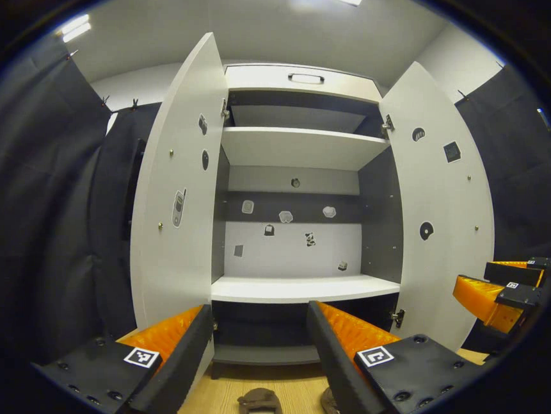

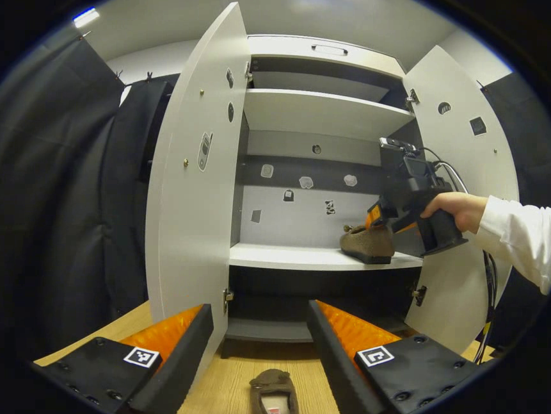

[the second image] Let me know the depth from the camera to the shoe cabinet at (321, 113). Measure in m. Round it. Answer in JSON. {"value_m": 0.58}
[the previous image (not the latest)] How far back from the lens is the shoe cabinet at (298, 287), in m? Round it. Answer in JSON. {"value_m": 0.53}
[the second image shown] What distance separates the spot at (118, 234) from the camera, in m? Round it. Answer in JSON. {"value_m": 0.82}
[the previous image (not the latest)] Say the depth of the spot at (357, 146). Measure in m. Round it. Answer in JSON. {"value_m": 0.59}
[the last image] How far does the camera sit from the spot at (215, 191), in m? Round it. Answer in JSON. {"value_m": 0.30}
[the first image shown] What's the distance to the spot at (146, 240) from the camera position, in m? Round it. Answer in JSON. {"value_m": 0.18}
